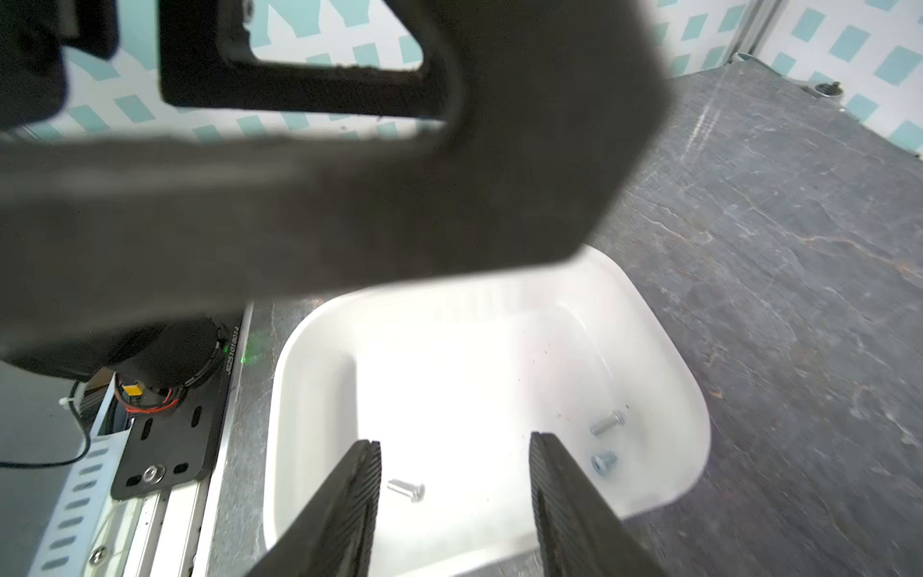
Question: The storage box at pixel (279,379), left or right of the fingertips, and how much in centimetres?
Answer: left by 11.4 centimetres

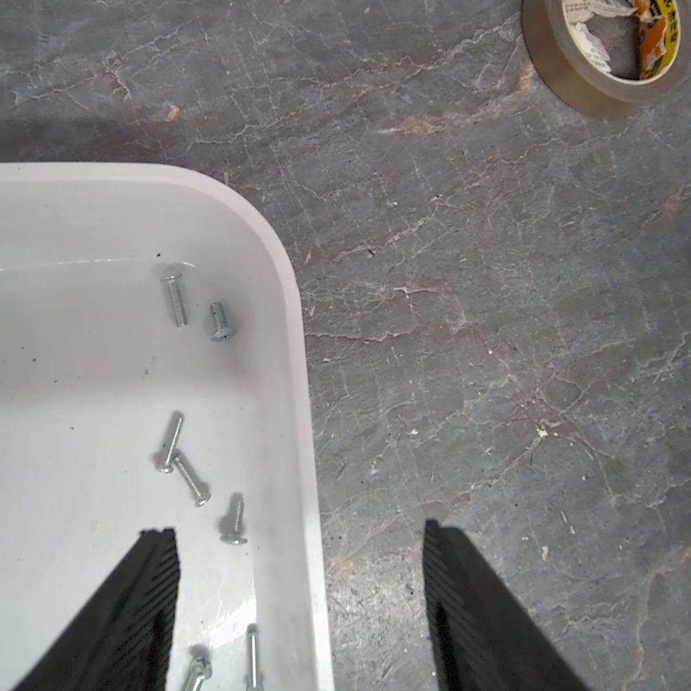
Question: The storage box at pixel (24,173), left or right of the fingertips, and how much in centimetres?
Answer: left by 8.4 centimetres

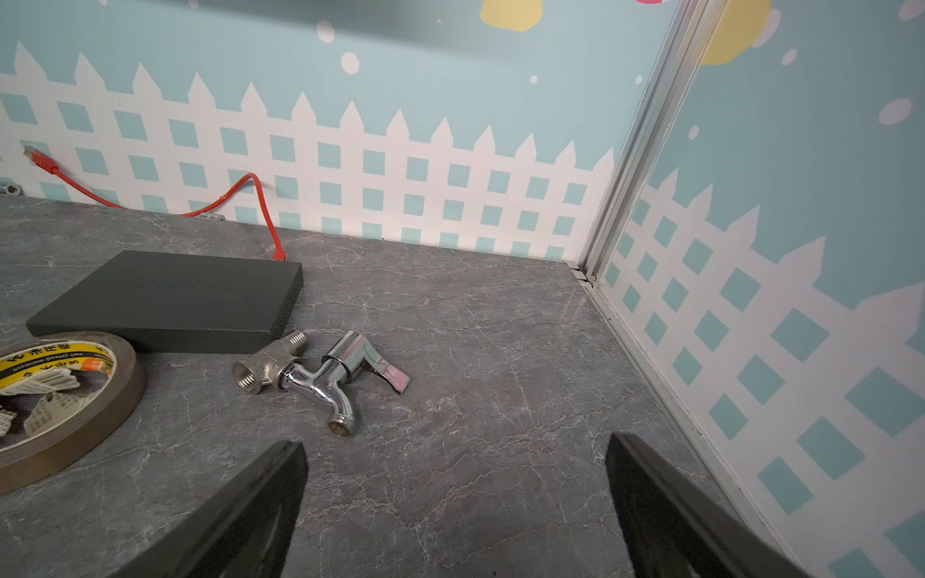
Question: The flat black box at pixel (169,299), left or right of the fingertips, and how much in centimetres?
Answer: left by 24.5 centimetres

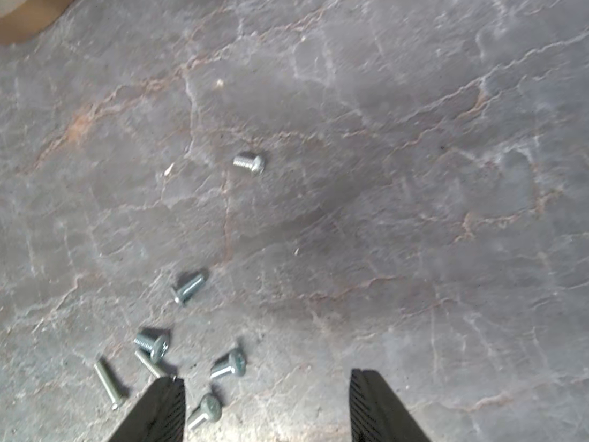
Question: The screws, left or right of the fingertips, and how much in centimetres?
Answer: left by 3.8 centimetres

